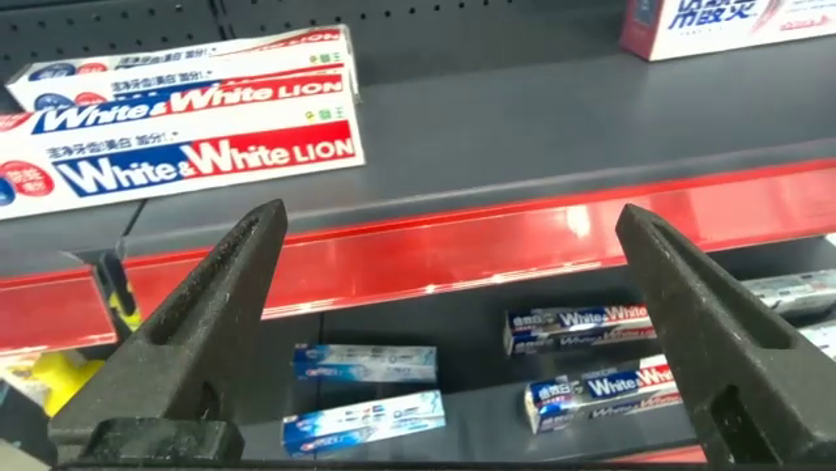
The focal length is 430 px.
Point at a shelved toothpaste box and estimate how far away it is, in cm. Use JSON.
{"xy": [216, 136], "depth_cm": 21.2}
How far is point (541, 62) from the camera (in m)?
0.320
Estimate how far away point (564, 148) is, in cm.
23.2
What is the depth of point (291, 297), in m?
0.200
